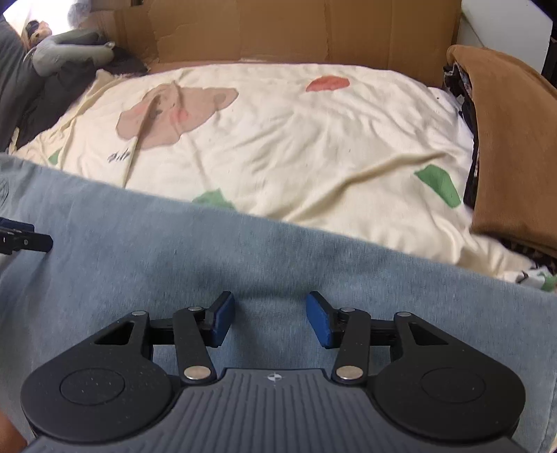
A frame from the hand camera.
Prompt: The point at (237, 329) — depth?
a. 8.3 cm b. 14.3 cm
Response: b.

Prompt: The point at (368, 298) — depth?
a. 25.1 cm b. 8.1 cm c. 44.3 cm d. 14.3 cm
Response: d.

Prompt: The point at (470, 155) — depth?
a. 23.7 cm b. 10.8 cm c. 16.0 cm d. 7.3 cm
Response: a.

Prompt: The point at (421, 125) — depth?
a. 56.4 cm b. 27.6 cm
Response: b.

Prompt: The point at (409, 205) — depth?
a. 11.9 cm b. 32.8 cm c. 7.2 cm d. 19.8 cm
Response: d.

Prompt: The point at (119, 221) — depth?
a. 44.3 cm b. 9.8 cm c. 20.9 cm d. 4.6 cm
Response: c.

